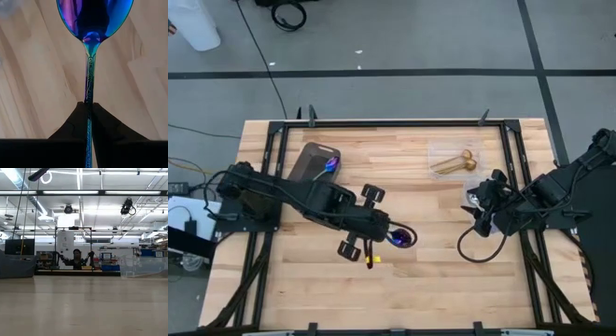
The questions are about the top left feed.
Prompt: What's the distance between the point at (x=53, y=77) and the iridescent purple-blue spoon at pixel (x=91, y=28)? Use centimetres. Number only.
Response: 29.6

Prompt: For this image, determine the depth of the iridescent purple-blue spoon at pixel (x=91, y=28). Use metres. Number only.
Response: 0.089

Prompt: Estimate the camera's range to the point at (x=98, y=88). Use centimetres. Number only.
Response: 34.9

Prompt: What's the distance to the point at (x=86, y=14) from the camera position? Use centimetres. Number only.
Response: 8.5

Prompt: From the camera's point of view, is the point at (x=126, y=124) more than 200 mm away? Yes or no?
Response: yes

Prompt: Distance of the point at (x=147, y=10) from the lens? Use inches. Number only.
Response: 12.9

